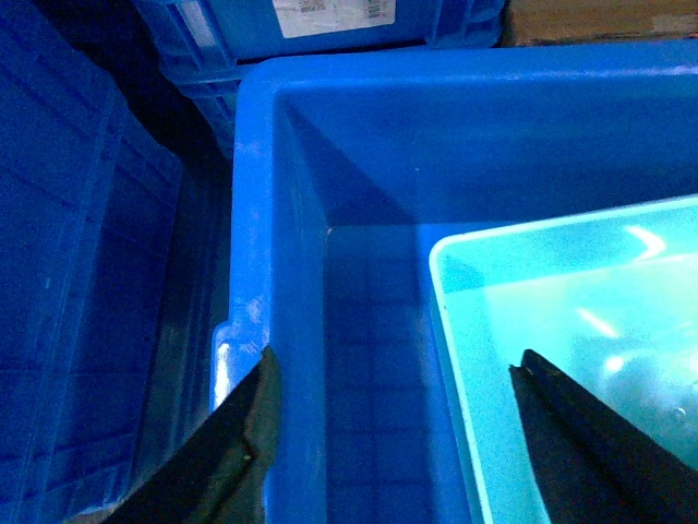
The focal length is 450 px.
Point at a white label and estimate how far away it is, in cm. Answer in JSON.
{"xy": [338, 21], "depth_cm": 33.8}
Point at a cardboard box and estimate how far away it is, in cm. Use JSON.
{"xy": [537, 22], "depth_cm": 38.3}
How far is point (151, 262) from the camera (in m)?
0.486
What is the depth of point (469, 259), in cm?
27.1
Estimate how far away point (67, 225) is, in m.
0.353
